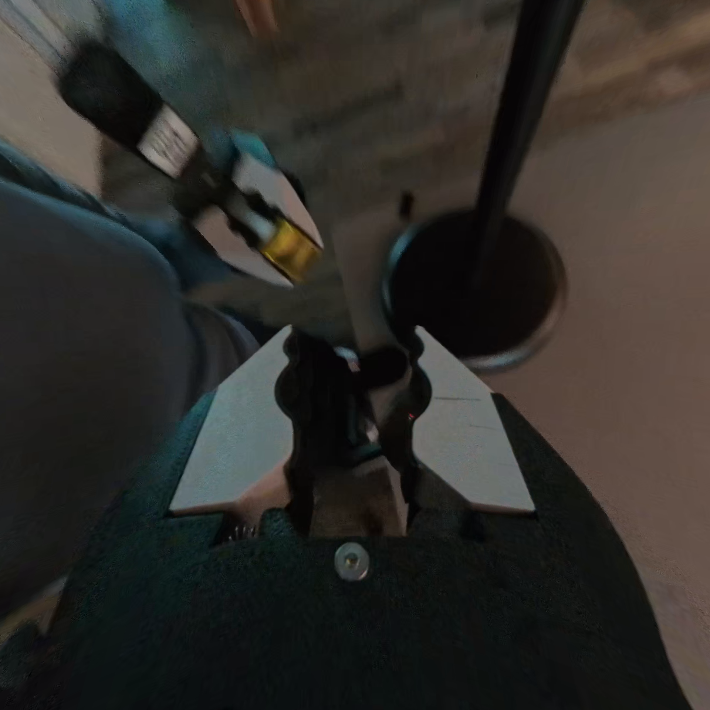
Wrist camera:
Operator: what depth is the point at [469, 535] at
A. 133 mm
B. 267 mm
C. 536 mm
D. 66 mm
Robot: D
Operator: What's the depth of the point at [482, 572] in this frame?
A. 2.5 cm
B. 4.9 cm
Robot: B
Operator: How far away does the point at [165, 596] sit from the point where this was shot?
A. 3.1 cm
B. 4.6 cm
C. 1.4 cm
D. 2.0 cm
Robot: B
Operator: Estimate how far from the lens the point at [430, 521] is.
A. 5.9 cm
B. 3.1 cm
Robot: A
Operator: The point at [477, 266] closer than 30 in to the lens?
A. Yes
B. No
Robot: A
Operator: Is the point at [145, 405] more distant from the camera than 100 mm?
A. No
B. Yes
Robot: B
